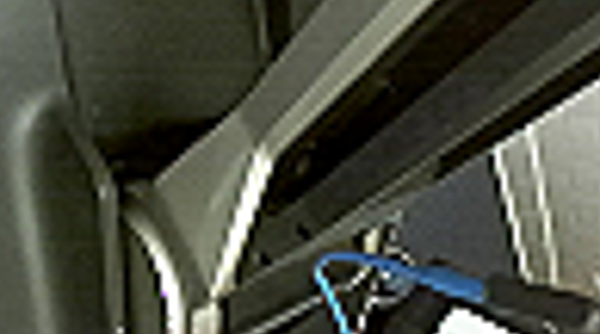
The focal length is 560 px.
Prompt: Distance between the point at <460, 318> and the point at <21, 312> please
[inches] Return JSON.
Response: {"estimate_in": 34.5}

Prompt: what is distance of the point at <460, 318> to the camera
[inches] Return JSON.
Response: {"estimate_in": 41.0}

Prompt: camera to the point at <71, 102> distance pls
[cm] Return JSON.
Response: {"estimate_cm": 33.6}

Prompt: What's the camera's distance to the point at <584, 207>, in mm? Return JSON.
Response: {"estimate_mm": 1496}

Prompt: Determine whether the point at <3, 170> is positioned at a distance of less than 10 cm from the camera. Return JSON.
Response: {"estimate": false}

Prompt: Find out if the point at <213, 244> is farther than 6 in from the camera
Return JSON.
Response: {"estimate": true}

